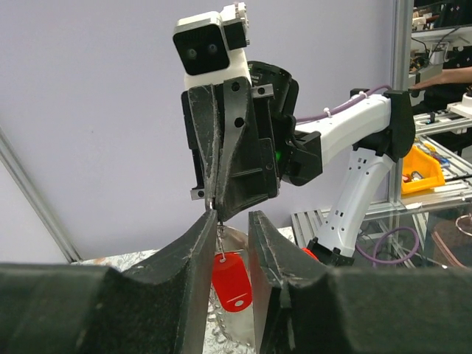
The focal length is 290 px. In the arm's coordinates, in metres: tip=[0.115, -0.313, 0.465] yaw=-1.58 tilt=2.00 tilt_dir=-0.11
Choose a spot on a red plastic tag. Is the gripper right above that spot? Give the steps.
Red plastic tag: pixel (231, 282)
Spot straight below the gripper: (241, 259)
Offset right in the image ≈ -0.008 m
Offset up in the image ≈ -0.006 m
Image right, in the arm's axes = (cos(yaw), sin(yaw)) = (cos(-1.58), sin(-1.58)) = (-0.009, -1.000)
Image up, in the arm's axes = (-sin(yaw), cos(yaw)) = (1.000, -0.009)
Move = offset right × image right + offset up × image up = -0.008 × (-0.009, -1.000) + (-0.006) × (1.000, -0.009) = (-0.006, 0.008) m
Target = tip + move = (0.115, -0.313) + (-0.006, 0.008) = (0.109, -0.305) m
Length of the move = √((-0.006)² + 0.008²) = 0.010 m
Lined up (within 0.02 m)? 0.010 < 0.02, so yes
